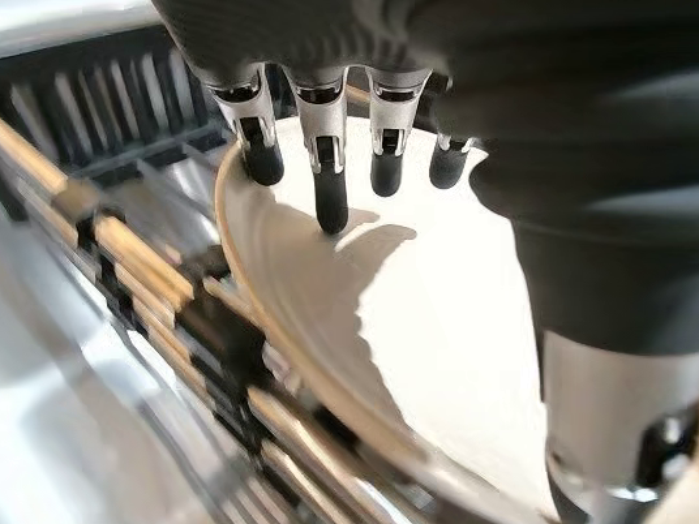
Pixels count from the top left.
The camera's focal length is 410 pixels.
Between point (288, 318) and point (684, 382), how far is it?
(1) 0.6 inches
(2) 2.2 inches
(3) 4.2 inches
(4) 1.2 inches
3

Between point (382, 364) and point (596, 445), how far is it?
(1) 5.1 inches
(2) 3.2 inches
2

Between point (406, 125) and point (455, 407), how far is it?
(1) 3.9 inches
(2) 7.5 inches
1

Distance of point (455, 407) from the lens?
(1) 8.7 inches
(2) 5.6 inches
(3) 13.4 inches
2

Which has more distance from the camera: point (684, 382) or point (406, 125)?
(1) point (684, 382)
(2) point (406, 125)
2

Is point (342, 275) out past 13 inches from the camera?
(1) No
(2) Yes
1

